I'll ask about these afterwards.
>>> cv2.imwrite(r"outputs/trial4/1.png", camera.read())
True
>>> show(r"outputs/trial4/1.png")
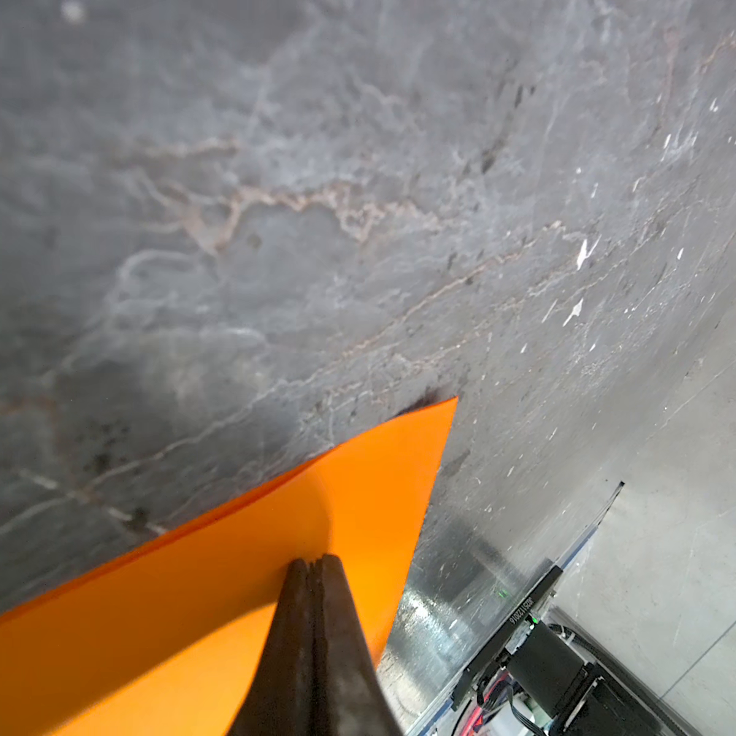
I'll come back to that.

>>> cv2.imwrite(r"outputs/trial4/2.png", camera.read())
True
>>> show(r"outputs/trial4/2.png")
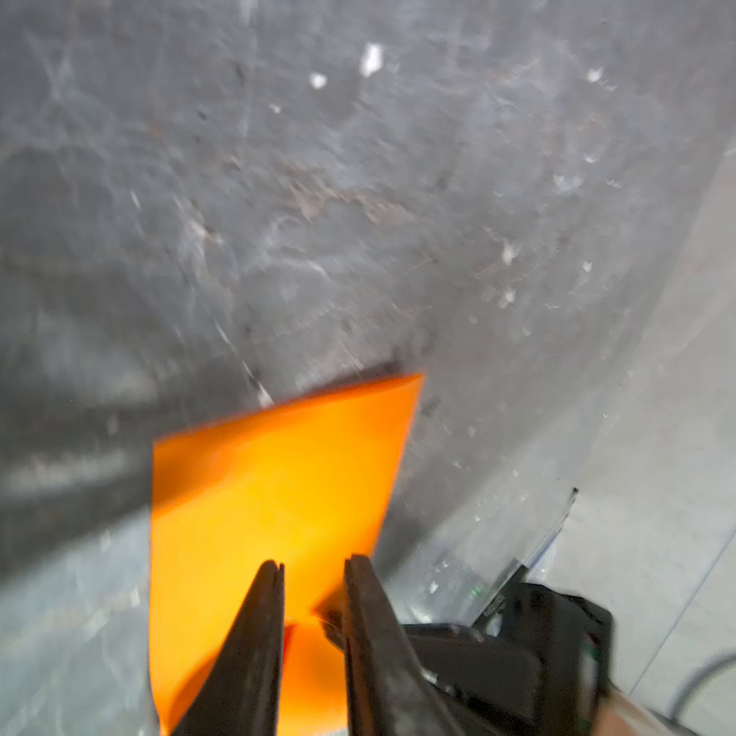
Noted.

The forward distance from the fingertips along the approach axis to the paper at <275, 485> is 2.9 cm.
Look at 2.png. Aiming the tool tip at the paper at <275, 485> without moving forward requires 1.0 cm to the left and 0.1 cm up.
